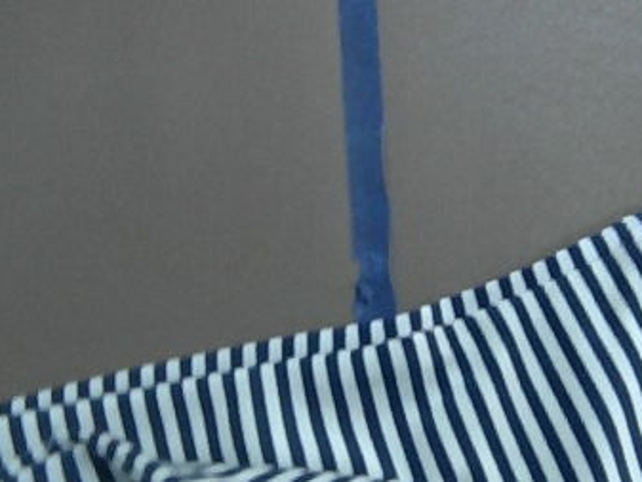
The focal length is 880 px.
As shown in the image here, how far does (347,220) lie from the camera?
21.4 cm

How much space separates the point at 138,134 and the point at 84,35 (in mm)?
30

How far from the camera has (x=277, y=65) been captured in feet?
0.73

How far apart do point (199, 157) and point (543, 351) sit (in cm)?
9.6

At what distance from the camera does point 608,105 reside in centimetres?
21.7

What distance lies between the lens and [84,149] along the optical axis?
8.68 inches

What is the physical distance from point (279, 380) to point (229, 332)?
17 mm

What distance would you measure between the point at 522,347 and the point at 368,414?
0.04 meters

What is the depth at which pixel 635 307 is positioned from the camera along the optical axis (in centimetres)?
20.4

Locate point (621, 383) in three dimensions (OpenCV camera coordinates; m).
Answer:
(0.070, 0.033, 0.201)

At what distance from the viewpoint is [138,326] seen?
212 millimetres

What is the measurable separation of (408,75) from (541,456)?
0.10 metres

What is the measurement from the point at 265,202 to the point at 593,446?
0.315 feet

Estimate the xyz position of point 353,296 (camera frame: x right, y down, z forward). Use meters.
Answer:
(0.008, 0.013, 0.211)

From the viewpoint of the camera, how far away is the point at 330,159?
217 millimetres

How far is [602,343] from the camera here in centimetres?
20.3

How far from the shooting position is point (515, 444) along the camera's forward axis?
199mm

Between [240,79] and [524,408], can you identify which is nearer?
[524,408]

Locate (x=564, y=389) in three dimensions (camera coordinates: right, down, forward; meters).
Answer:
(0.056, 0.034, 0.201)

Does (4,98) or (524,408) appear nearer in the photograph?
(524,408)
